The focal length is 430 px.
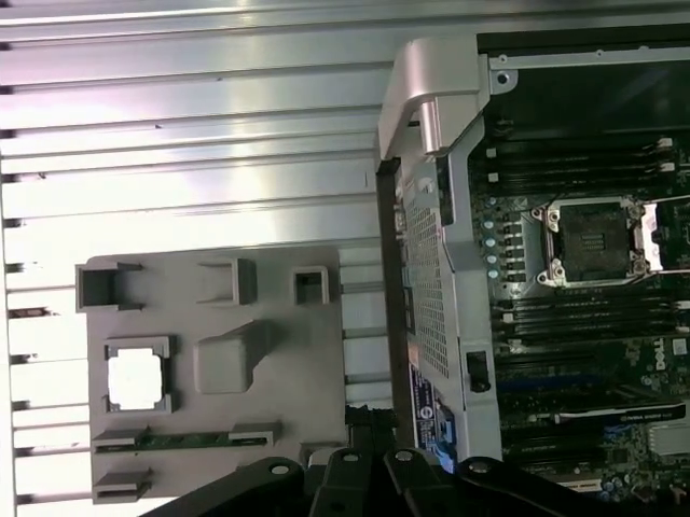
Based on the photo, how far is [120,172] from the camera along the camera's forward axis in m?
0.376

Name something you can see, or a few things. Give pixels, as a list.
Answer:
- small blue-and-white sticker [428, 414]

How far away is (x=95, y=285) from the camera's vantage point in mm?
342

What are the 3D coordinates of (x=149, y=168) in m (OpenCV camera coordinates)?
(-0.174, -0.085, 0.376)

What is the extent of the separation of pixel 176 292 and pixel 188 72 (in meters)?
0.197

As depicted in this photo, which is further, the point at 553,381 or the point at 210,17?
the point at 210,17

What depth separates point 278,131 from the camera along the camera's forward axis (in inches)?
14.97

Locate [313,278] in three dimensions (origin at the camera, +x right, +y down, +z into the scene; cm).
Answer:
(-2.6, 1.2, 34.8)

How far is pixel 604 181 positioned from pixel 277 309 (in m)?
0.302

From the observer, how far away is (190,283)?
36.6 centimetres

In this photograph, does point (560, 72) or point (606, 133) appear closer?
point (560, 72)

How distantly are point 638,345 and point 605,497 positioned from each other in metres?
0.129

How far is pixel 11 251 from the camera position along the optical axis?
37.0 cm

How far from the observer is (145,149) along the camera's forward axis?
377 millimetres

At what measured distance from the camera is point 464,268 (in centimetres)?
20.8

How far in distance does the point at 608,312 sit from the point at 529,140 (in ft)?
0.530

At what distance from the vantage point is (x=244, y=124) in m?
0.380

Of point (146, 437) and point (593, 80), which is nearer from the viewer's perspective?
point (593, 80)
